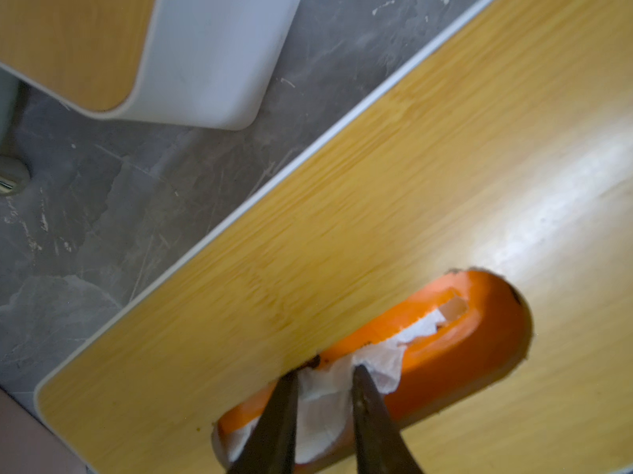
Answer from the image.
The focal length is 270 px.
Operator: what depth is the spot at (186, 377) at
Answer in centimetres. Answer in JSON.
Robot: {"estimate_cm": 9.0}
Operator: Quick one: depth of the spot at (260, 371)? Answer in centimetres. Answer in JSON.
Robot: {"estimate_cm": 8.6}
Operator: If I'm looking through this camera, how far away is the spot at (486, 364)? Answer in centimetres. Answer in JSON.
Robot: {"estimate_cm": 8.0}
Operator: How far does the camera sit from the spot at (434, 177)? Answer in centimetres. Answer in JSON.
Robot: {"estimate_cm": 6.5}
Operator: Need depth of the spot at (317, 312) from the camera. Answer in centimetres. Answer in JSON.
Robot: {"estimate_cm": 7.8}
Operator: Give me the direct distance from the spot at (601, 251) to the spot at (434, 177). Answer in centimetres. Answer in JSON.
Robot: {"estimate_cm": 4.6}
